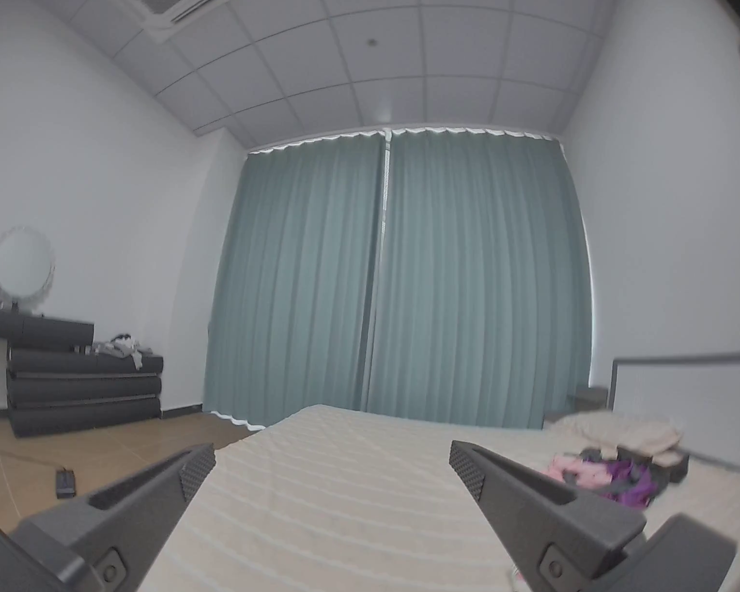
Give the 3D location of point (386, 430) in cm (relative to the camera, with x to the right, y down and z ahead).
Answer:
(9.7, 65.9, 114.2)

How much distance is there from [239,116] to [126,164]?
1.159m

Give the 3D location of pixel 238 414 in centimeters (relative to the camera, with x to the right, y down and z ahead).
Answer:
(-119.4, 108.3, 193.6)

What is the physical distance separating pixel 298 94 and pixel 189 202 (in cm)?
139.2

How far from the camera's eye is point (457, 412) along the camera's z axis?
5.437 ft

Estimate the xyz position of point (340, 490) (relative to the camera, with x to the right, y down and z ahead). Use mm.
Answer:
(-65, 515, 551)

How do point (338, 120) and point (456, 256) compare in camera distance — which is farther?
point (338, 120)

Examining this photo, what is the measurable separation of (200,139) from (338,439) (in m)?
3.118

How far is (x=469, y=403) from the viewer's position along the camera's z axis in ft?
5.444

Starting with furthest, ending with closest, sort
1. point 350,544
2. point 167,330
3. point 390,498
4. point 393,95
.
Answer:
point 393,95 → point 167,330 → point 390,498 → point 350,544

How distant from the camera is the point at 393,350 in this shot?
182.2 centimetres

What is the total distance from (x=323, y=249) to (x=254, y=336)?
0.973m

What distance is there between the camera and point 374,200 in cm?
212.6

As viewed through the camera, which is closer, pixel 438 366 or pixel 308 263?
pixel 438 366

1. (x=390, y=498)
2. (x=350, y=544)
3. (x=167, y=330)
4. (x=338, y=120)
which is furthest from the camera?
(x=338, y=120)

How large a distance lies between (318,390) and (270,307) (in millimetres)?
827

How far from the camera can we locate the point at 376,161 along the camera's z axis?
2217mm

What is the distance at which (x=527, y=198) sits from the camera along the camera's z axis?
192.2 cm

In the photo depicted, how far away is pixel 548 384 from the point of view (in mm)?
1625

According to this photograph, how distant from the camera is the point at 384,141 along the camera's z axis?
225.5 centimetres

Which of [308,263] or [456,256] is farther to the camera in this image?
[308,263]

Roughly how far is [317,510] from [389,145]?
265.2 cm

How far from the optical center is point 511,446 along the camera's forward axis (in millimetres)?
990
